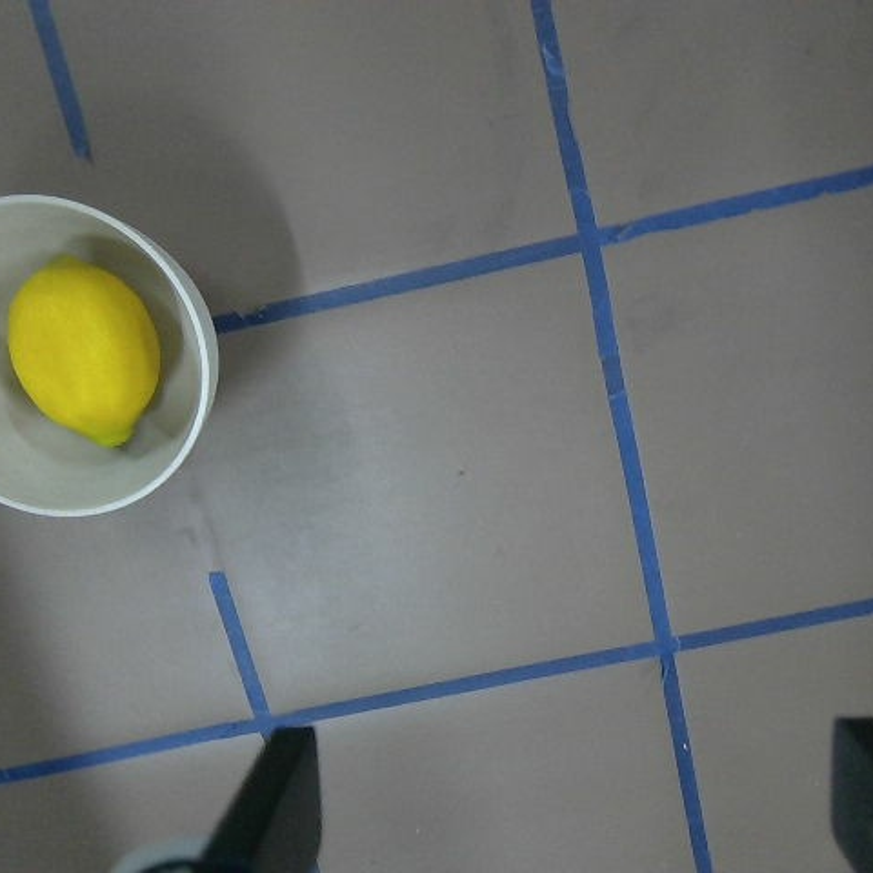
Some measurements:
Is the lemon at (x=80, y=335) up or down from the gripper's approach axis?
Shift up.

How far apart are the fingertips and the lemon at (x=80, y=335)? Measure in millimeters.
That's about 332 mm.

